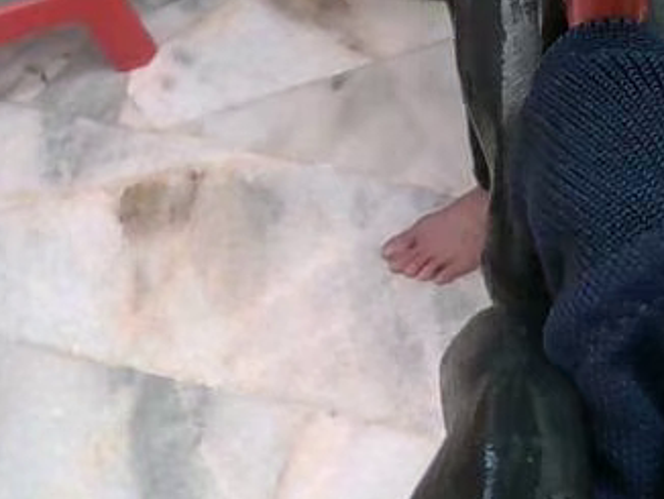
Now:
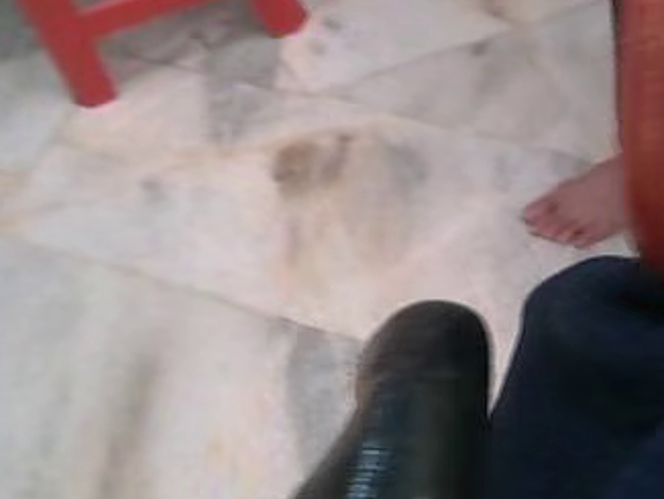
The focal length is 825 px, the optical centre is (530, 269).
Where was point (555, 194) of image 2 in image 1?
[415, 229]
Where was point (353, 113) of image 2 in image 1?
[205, 149]
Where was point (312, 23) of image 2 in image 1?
[161, 56]
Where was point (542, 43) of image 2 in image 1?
[403, 77]
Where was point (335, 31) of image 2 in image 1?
[185, 65]
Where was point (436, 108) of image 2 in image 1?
[293, 144]
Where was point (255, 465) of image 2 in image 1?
out of view
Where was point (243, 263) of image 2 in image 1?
[81, 311]
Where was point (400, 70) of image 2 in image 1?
[254, 105]
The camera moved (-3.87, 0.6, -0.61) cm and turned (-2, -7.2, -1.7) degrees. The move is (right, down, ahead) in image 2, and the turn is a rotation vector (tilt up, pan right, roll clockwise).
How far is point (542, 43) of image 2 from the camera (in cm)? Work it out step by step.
Match in image 1: (403, 77)
Lens distortion: small
With the camera's turn undone = (403, 77) rotated by (2, 7.2, 1.7) degrees = (513, 46)
Disparity in x = 513 - 542 = -29 px
Pixels from centre = 513 - 530 = -17 px
Depth = (focal length × move right - pixels from centre × move ahead) / disparity = (825 × (-3.87) - (-17) × (-0.61)) / (-29) = (-3192.75 - 10.37) / (-29) = -3203.12 / (-29) = 110.5 cm
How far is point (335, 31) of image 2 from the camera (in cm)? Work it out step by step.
Match in image 1: (185, 65)
Lens distortion: small
With the camera's turn undone = (185, 65) rotated by (2, 7.2, 1.7) degrees = (305, 35)
Disparity in x = 305 - 335 = -30 px
Pixels from centre = 305 - 530 = -225 px
Depth = (focal length × move right - pixels from centre × move ahead) / disparity = (825 × (-3.87) - (-225) × (-0.61)) / (-30) = (-3192.75 - 137.25) / (-30) = -3330 / (-30) = 111.0 cm
